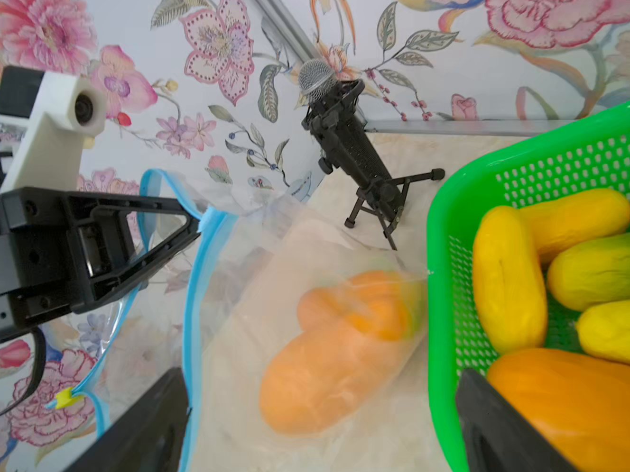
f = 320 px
the green basket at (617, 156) from gripper fingertips (mm): 310
